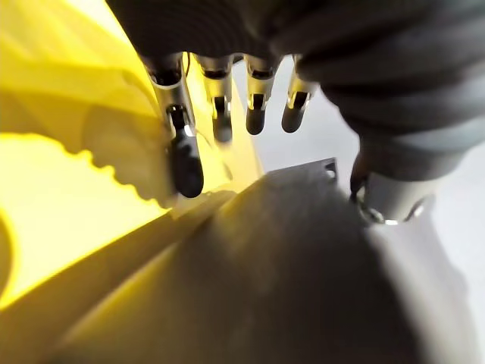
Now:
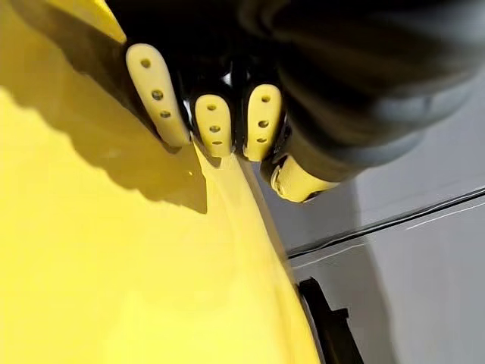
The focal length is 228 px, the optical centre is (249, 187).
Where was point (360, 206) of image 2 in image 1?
out of view
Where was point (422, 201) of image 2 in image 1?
out of view
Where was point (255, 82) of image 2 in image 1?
moved
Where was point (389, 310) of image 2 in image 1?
out of view
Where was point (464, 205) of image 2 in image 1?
out of view
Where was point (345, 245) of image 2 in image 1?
out of view
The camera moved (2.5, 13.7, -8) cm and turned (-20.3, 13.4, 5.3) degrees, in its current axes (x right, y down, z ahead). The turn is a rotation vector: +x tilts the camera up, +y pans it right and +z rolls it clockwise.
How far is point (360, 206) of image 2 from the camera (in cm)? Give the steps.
Match in image 1: out of view, so can't triangulate
Depth ≈ 76.8 cm
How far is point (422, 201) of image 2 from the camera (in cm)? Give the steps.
Match in image 1: out of view, so can't triangulate
Depth ≈ 78.5 cm
